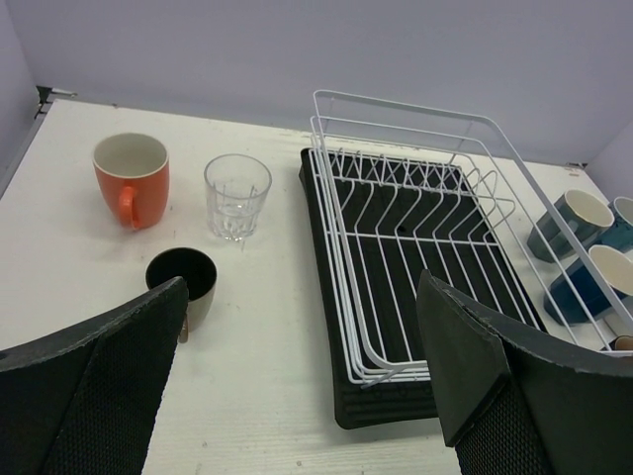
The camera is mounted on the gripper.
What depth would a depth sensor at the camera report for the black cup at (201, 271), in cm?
Around 40.6 cm.
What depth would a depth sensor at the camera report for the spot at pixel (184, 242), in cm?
Around 50.6 cm.
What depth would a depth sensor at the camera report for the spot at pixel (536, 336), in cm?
Around 8.5 cm.
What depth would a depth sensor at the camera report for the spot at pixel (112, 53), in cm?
Around 61.4 cm.
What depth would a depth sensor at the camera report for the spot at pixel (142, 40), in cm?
Around 60.3 cm.
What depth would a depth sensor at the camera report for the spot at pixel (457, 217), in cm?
Around 60.2 cm.
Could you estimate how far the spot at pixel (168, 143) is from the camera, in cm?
62.0 cm or so.
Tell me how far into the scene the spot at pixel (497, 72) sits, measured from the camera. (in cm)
It's roughly 72.3 cm from the lens.
